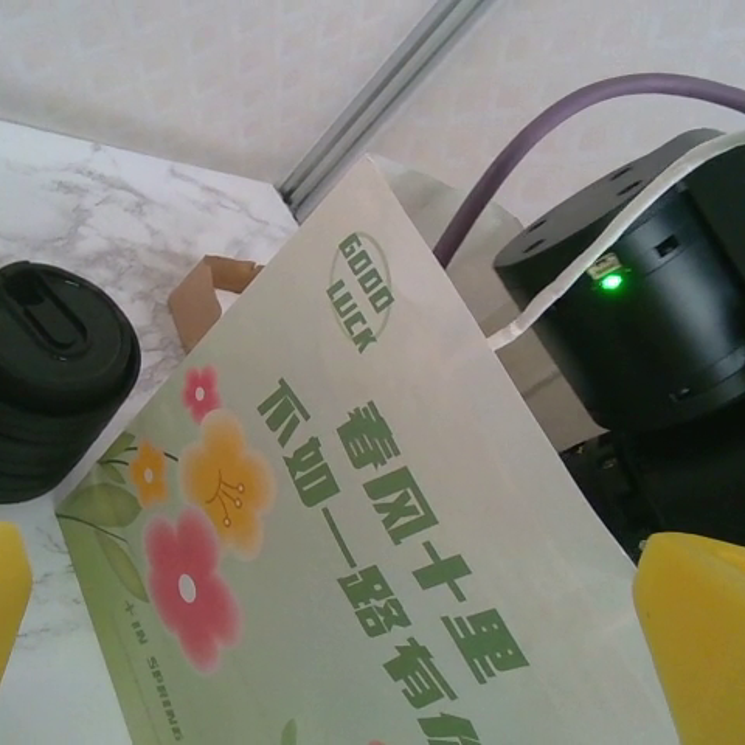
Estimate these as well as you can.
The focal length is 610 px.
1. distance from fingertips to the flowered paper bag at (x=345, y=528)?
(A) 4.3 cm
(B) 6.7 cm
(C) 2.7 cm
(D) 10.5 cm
D
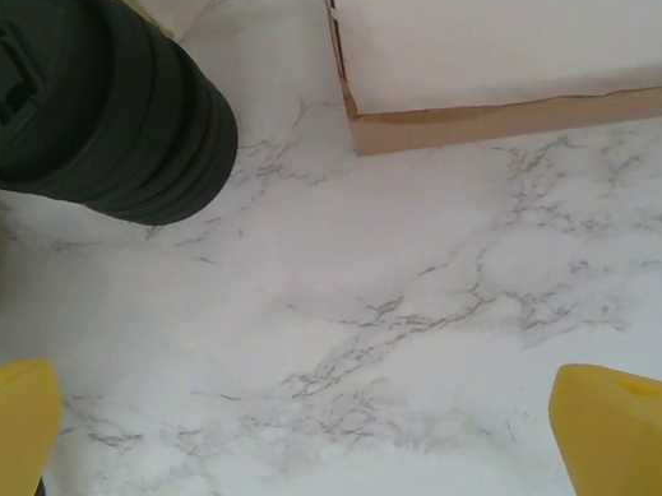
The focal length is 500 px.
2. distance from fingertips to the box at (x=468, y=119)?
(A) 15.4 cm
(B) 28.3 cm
A
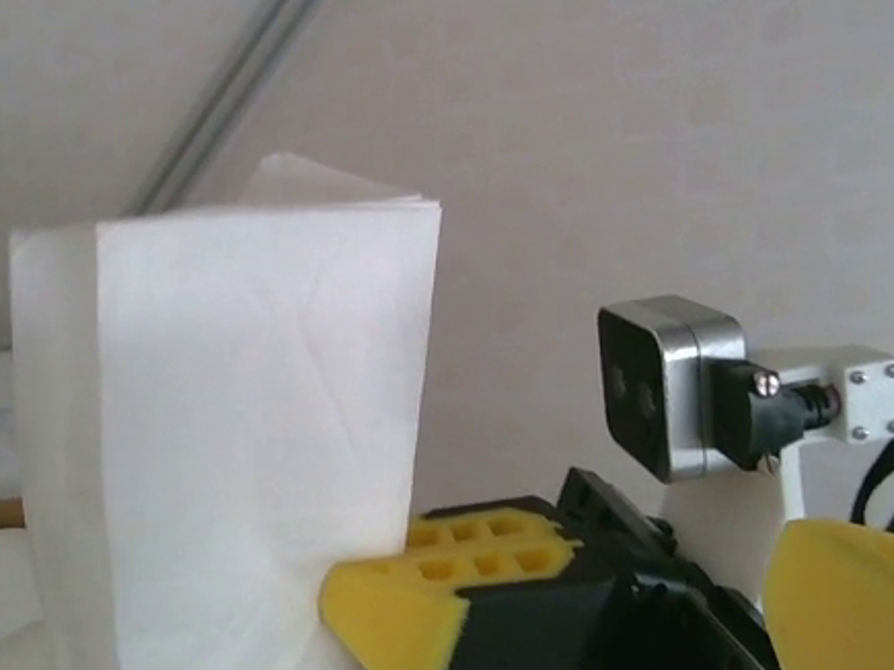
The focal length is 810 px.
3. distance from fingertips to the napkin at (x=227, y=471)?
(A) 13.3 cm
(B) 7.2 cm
B
